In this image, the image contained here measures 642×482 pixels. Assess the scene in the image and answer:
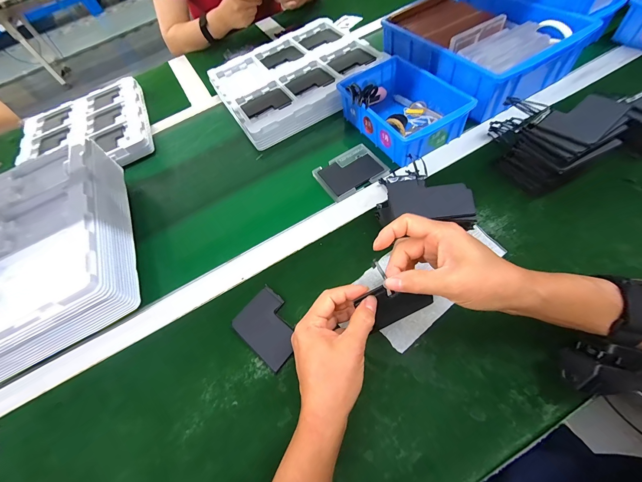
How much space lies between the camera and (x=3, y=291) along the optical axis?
327 mm

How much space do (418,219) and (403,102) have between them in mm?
361

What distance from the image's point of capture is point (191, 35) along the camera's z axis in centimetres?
74.1

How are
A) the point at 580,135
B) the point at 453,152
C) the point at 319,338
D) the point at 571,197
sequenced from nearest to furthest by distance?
the point at 319,338 < the point at 580,135 < the point at 571,197 < the point at 453,152

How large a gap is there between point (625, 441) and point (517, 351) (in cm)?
98.2

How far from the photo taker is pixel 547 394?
0.27m

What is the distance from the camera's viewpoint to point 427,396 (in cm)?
28.2

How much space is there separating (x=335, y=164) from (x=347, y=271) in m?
0.19

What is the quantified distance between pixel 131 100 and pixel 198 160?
11.17 inches

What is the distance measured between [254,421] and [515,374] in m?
0.27

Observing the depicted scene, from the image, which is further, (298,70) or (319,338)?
(298,70)

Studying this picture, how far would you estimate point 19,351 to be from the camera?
316 mm

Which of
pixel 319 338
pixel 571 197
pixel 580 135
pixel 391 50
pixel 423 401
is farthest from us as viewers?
pixel 391 50

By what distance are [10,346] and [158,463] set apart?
0.21 metres

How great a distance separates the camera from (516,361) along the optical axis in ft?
0.93

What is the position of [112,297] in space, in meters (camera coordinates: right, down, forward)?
(-0.250, 0.068, 0.333)

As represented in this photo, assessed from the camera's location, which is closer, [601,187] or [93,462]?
[93,462]

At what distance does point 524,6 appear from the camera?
489 mm

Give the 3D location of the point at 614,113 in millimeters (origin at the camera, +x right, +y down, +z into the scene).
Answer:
(362, -157, 343)

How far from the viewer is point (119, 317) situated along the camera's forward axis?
0.36m

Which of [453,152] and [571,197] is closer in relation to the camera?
[571,197]

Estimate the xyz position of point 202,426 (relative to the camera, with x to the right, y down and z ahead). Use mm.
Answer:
(-129, 201, 302)

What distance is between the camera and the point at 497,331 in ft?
0.98
